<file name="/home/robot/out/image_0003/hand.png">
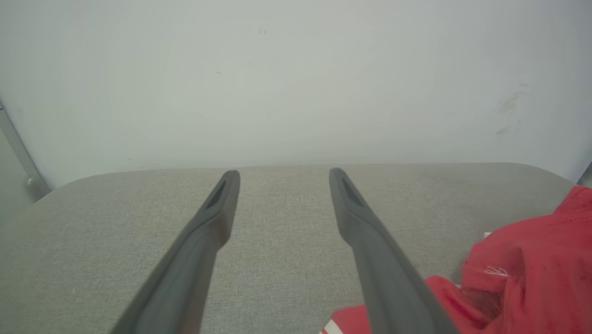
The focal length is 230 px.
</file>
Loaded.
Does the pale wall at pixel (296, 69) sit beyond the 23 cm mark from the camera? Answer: Yes
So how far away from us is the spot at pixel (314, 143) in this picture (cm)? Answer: 65.7
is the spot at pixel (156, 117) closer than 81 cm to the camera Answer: Yes
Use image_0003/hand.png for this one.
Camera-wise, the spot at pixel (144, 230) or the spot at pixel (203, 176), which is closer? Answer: spot at pixel (144, 230)
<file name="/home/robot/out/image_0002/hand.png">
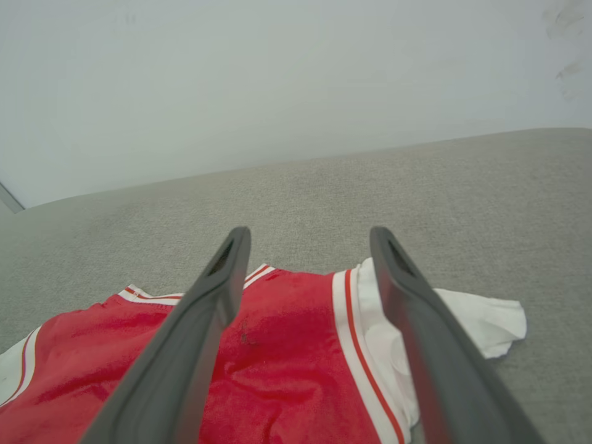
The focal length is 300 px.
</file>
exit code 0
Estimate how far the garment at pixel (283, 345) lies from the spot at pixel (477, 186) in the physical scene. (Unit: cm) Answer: 26.1
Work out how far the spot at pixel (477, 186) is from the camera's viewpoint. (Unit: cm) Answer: 31.4
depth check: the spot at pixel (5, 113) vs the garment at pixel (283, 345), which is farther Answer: spot at pixel (5, 113)
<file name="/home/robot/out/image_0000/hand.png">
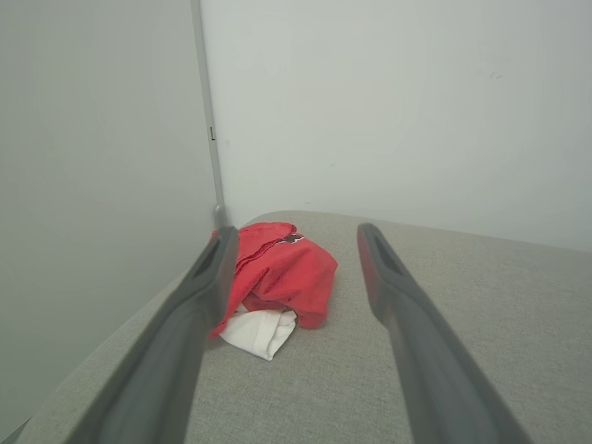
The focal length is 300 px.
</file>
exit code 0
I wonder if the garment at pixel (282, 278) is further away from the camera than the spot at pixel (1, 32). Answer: No
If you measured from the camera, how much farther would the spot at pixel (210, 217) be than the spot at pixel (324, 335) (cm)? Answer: 59.5
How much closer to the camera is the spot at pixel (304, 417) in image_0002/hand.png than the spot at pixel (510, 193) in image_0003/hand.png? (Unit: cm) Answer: 22.7
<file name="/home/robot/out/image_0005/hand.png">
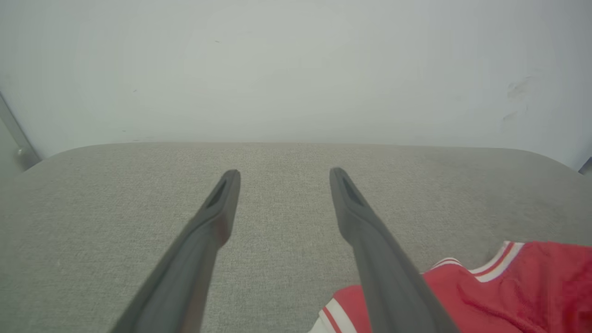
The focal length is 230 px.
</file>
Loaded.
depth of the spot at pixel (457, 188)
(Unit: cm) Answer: 34.9
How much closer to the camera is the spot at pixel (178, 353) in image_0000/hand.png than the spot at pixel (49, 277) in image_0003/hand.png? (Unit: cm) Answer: 16.7
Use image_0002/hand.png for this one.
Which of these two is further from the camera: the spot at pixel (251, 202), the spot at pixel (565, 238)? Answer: spot at pixel (251, 202)
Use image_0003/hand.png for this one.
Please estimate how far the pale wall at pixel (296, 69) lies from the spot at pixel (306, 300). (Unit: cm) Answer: 49.2
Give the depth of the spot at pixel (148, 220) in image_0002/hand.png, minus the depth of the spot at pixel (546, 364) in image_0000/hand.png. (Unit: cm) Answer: 16.4
